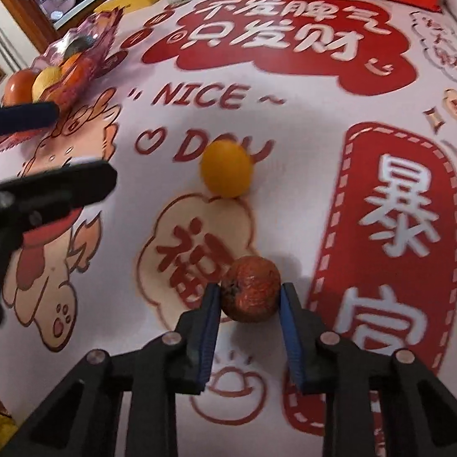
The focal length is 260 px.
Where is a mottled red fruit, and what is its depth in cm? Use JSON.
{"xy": [252, 283], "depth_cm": 11.0}
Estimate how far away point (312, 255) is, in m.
0.14
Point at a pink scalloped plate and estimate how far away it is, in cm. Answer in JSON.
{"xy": [57, 95], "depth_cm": 17.2}
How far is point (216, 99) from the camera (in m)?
0.20
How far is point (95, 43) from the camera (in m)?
0.17
